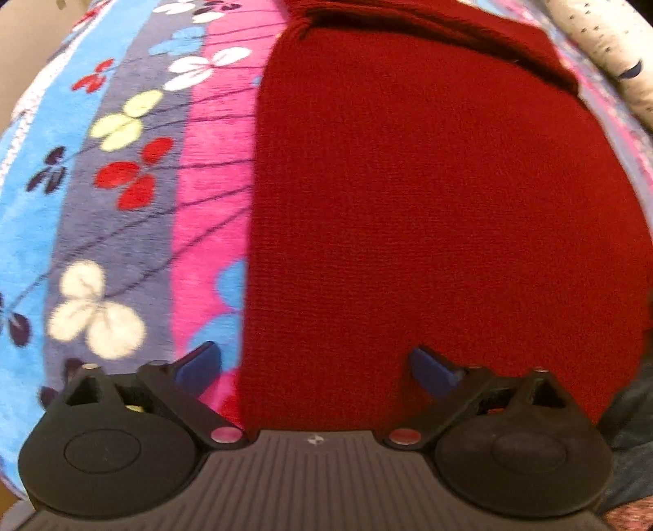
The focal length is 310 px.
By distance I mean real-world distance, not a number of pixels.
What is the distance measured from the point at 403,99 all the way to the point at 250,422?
0.250m

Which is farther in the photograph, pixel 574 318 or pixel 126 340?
pixel 574 318

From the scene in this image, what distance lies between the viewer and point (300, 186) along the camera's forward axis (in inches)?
6.75

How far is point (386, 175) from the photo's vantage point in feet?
0.601

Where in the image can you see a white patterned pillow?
[612,53]

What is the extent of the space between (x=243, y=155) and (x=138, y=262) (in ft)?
0.317

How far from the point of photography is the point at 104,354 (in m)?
0.140

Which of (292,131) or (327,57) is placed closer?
(292,131)

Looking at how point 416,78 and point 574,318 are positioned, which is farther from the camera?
point 416,78

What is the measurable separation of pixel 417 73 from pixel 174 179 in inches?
9.04

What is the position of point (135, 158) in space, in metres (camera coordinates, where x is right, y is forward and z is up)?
(-0.131, 0.179, 0.083)

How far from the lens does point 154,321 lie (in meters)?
0.150

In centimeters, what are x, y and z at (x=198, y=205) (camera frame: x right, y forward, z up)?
(-7.3, 17.3, 4.2)

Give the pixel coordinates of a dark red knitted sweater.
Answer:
(429,196)

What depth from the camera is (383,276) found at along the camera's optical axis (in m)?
0.164

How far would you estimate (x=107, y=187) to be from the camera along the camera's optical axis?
0.555 ft

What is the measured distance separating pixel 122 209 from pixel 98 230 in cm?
2.2

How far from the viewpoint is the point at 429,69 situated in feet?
0.765

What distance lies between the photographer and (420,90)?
218 mm
